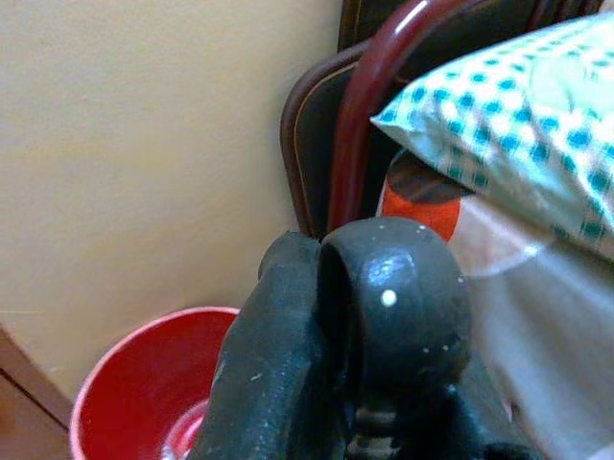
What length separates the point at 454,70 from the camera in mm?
401

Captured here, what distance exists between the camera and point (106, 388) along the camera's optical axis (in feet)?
1.85

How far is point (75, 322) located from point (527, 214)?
0.57 meters

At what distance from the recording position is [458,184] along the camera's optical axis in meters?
0.42

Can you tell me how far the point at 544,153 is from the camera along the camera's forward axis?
0.33 meters

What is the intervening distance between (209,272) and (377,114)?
35.3cm

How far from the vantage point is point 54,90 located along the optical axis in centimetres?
37.6

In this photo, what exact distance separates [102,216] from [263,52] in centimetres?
27.7

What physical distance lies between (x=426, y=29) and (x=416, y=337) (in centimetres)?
44.1

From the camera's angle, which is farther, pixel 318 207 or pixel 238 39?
pixel 318 207

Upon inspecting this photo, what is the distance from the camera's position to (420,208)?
44.9 cm

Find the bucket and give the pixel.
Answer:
(144, 407)

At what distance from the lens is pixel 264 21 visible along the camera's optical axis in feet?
1.46

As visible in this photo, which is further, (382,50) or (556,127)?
(382,50)

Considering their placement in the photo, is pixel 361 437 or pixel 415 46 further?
pixel 415 46

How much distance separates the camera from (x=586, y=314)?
13.40 inches

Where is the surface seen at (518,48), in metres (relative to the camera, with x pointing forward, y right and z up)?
(0.412, 0.222, 0.188)

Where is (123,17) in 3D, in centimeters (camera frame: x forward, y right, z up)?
(37.2, -17.7, 19.9)
